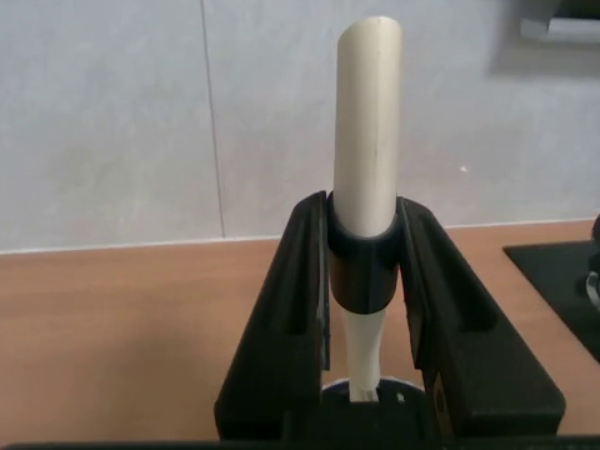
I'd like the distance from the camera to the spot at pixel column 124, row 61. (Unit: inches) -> approx. 22.5 inches
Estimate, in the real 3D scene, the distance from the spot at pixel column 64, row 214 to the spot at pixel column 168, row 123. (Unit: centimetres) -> approx. 24.7 centimetres
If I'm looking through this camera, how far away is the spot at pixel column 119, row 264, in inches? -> approx. 26.1 inches
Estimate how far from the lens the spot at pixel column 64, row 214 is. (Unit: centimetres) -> approx. 70.5 centimetres
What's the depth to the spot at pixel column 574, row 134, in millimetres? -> approx. 744 millimetres
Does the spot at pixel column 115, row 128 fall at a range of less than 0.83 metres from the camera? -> yes
